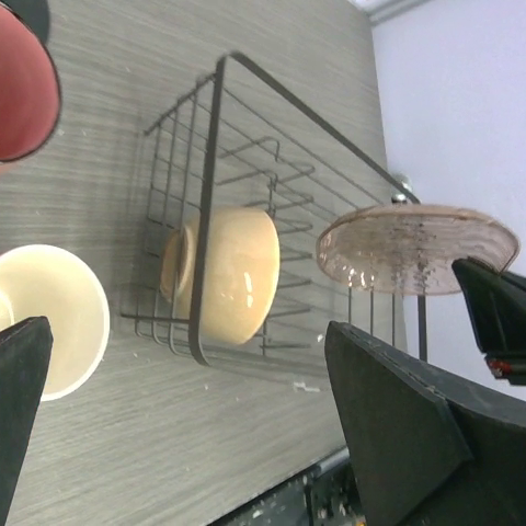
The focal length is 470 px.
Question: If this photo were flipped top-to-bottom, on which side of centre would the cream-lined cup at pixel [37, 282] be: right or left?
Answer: left

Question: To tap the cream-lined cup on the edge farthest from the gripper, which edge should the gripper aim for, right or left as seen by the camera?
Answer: left

